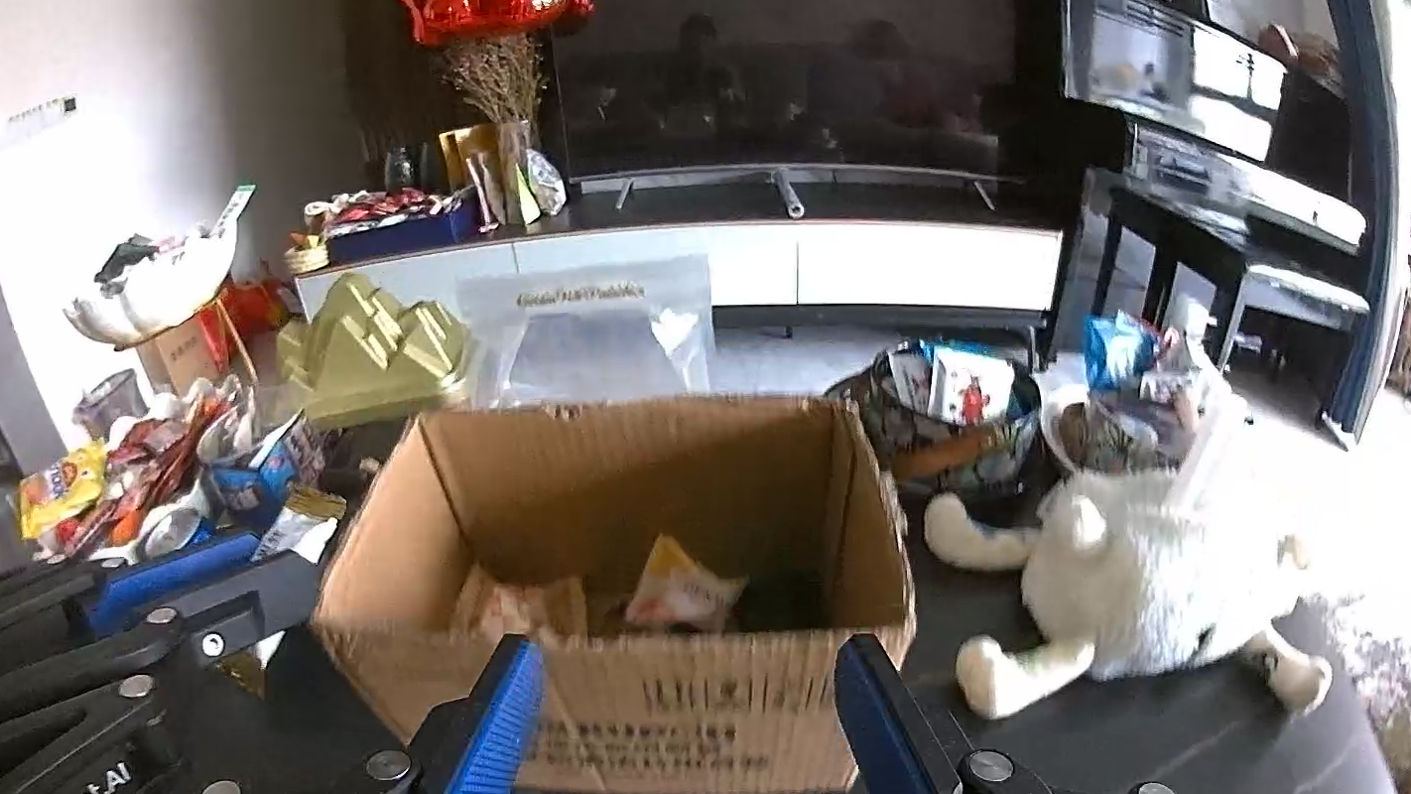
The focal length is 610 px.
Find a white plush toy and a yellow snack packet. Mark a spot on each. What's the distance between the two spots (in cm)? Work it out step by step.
White plush toy: at (1146, 582), depth: about 27.2 cm
Yellow snack packet: at (680, 587), depth: about 33.9 cm
Gap in the image plane: about 26.4 cm
Depth gap = 33.9 - 27.2 = 6.7 cm
Distance = sqrt(gap in the image plane^2 + depth gap^2) = sqrt(26.4^2 + 6.7^2) = 27.2 cm
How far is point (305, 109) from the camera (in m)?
2.094
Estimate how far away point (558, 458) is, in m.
0.329
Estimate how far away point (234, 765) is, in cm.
29.4
